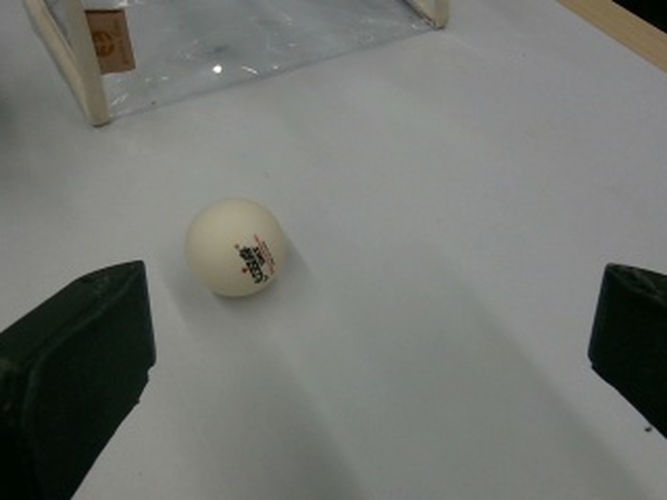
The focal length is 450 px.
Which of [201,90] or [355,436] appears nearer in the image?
[355,436]

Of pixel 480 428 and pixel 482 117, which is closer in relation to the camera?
pixel 480 428

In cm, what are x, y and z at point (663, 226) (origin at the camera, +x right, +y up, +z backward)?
(17.4, 1.3, -23.7)

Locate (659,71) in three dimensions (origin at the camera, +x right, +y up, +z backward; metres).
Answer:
(0.233, 0.127, -0.321)

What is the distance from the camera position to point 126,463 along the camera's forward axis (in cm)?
15.4

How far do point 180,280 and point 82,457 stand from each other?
0.136 m

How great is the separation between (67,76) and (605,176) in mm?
313

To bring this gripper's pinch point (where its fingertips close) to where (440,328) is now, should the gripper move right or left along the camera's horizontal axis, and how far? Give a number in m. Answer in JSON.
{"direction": "right", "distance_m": 0.037}

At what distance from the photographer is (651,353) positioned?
0.076 metres

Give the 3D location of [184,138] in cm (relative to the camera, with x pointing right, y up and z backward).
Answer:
(-8.1, 6.0, -24.4)

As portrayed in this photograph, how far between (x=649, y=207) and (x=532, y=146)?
69 millimetres

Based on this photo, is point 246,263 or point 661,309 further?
point 246,263

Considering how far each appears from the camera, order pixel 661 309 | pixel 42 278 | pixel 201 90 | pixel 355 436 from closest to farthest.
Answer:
pixel 661 309
pixel 355 436
pixel 42 278
pixel 201 90

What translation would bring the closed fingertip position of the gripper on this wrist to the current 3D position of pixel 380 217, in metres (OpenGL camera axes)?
(0.015, 0.024, -0.112)

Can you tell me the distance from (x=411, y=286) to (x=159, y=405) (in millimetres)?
114

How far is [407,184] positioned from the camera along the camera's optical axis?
23.8cm

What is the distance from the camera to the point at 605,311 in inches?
3.32

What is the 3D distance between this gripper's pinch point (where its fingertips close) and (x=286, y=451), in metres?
0.083

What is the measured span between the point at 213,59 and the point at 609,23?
346 millimetres

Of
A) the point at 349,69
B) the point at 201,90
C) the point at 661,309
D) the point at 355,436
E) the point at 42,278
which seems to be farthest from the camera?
the point at 349,69

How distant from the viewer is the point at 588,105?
292 millimetres

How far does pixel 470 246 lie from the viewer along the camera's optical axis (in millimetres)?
219

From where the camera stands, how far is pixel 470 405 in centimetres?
17.5

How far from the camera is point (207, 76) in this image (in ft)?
0.906

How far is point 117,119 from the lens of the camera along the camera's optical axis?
0.813 ft

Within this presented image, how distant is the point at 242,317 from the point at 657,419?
0.475 feet

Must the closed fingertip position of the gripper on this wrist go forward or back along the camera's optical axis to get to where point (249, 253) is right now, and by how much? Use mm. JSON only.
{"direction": "forward", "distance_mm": 55}
